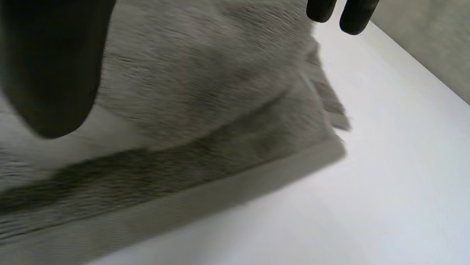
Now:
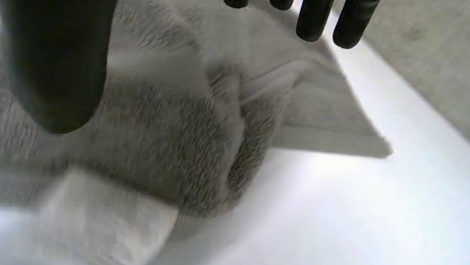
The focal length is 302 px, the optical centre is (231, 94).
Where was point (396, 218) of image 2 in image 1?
out of view
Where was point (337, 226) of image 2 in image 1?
out of view
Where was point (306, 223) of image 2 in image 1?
out of view
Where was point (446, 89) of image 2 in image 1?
out of view
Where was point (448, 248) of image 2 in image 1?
out of view
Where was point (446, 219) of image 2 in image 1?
out of view
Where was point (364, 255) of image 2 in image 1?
out of view
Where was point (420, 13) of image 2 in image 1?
out of view
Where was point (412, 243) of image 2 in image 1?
out of view
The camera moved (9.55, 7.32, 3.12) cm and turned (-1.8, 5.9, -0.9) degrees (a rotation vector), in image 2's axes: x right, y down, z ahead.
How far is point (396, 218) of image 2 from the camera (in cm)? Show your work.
Match in image 1: out of view, so can't triangulate
Estimated depth ≈ 25.3 cm
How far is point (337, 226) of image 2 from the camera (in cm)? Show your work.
Match in image 1: out of view, so can't triangulate
Estimated depth ≈ 21.1 cm
